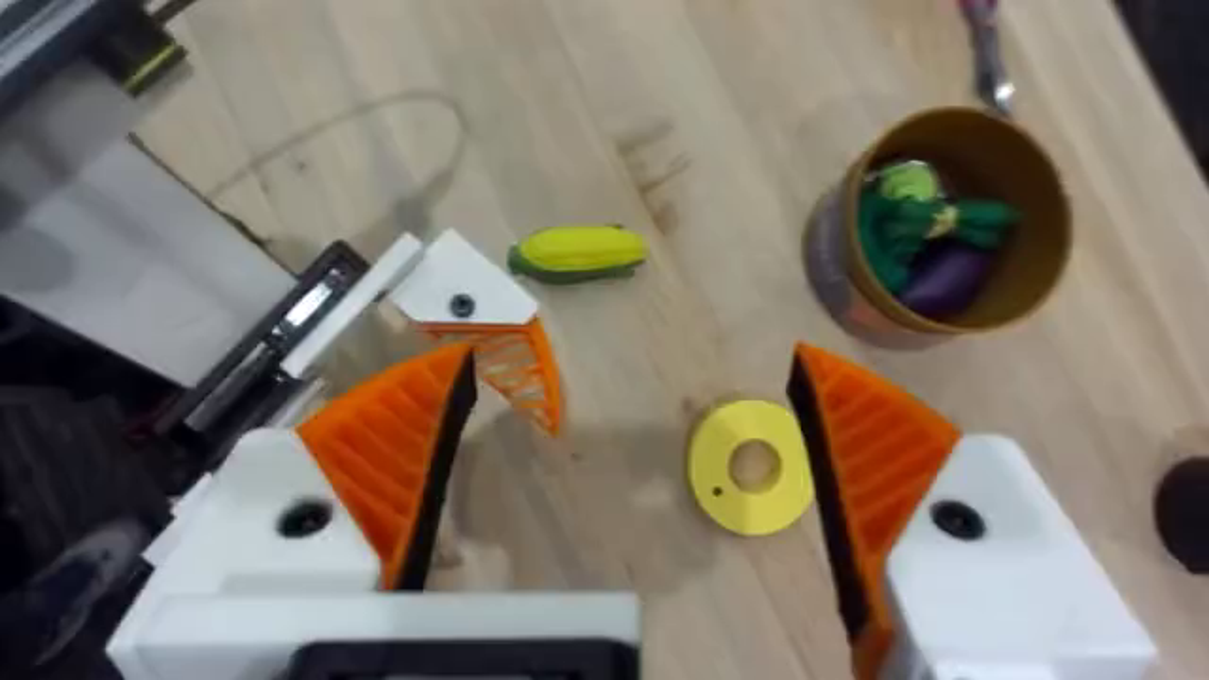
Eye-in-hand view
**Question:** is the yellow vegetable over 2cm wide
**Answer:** Yes

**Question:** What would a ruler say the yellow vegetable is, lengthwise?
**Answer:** Approx. 9cm

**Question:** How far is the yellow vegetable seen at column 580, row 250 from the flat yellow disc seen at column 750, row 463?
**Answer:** Approx. 18cm

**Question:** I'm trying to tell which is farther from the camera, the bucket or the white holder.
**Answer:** The bucket

